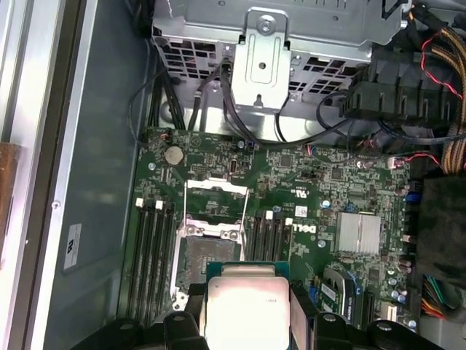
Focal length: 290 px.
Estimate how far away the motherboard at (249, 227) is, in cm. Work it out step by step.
Physical size: about 30.4 cm
Edges: (128, 225), (404, 231)
Size in pixels = sqrt((404 - 128)^2 + (231 - 225)^2) = 276 px
Depth = focal length * physical size / size in pixels = 290 * 30.4 / 276 = 31.9 cm
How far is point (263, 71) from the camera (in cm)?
24.4
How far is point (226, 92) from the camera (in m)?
0.254
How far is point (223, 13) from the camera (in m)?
0.247
